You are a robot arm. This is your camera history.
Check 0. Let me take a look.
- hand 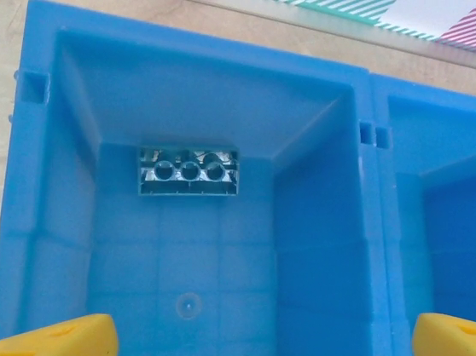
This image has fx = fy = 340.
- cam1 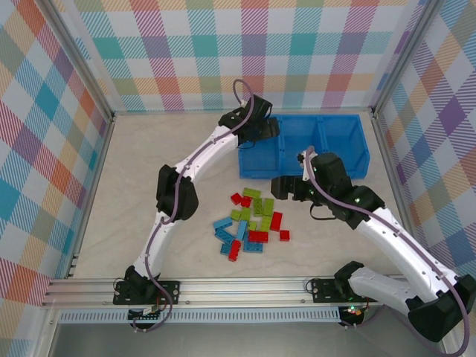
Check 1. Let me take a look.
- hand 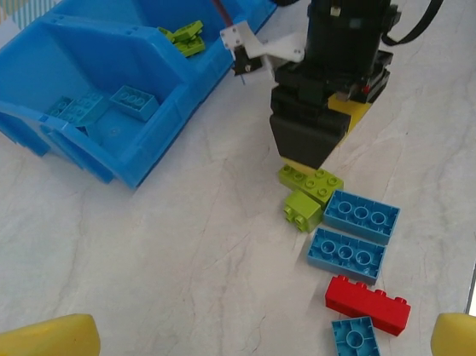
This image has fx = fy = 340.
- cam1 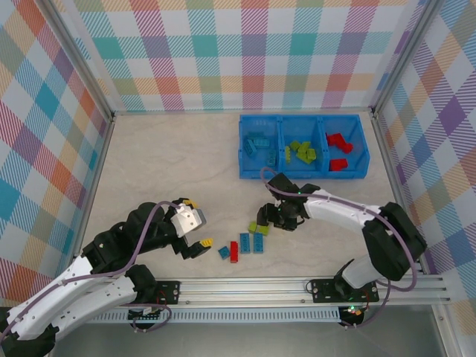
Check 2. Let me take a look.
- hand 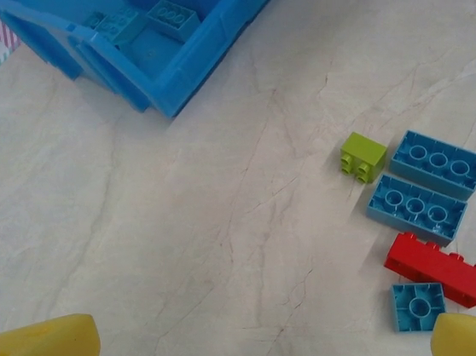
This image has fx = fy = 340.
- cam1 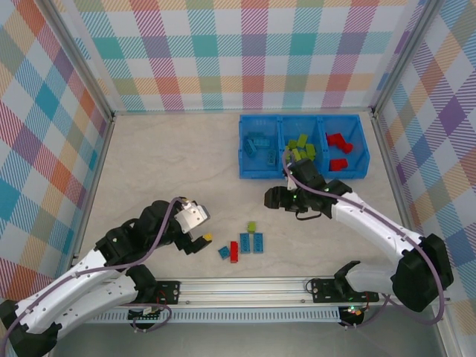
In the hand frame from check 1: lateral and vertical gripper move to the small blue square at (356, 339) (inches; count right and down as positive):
(+2.9, +5.5)
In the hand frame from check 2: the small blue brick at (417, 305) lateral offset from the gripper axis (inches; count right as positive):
+4.2
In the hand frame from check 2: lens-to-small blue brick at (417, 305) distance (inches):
8.9
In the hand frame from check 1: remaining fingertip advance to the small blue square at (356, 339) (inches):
4.8
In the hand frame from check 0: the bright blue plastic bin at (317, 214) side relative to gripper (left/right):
right
